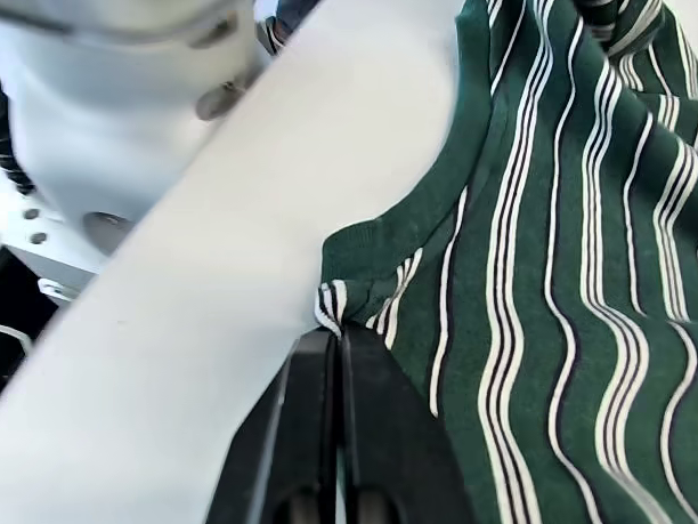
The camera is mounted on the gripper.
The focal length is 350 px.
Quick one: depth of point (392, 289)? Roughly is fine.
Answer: 10 cm.
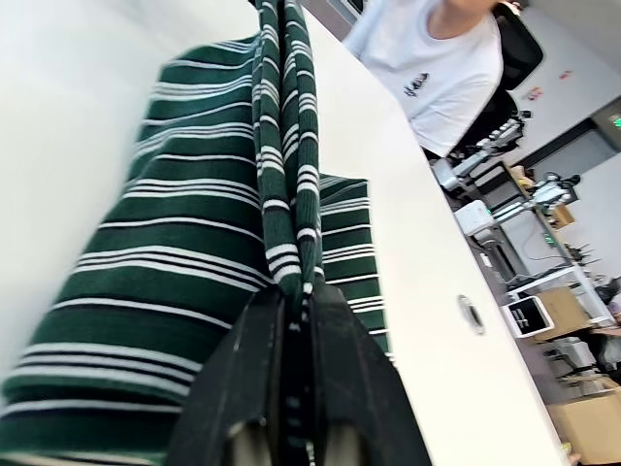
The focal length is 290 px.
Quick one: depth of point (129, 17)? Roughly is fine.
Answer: 23 cm.
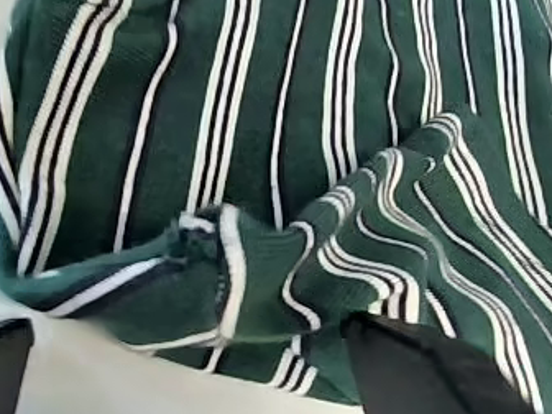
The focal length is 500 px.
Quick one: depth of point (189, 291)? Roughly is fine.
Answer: 9 cm.
